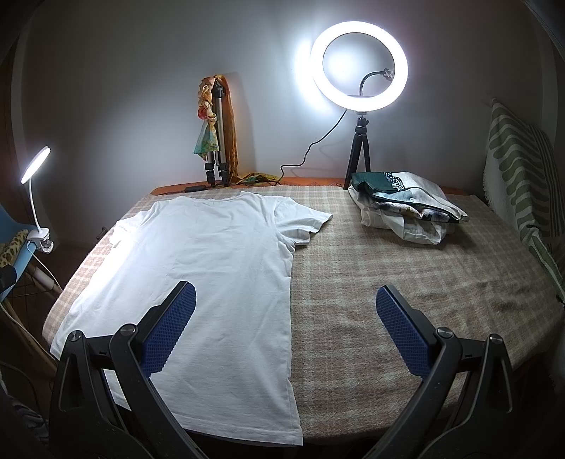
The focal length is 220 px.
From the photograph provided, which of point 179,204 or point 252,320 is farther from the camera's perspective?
point 179,204

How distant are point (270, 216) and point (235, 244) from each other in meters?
0.112

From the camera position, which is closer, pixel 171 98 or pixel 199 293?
pixel 199 293

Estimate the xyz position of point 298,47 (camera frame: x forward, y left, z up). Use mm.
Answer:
(484, -45, 523)

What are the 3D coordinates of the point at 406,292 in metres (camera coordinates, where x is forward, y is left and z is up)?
(0.317, -0.209, -0.114)

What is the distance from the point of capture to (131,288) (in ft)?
1.063

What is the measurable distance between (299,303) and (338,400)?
6.63 inches

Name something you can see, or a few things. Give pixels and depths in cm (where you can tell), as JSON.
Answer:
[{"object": "ring light", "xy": [358, 65]}, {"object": "folded tripod", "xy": [221, 128], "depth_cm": 56.4}, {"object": "checked blanket", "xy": [388, 268], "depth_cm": 37.8}]

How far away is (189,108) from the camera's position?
0.593 meters

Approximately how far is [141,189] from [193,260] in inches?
22.41

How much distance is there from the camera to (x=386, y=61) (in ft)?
1.533

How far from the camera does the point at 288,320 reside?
11.69 inches

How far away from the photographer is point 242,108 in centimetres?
59.1

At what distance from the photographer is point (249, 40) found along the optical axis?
0.476 meters

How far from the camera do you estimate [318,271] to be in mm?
389

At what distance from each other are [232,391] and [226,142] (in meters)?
0.601

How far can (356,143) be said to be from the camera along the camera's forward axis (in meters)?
0.565

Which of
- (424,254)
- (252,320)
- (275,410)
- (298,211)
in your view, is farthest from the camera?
(298,211)
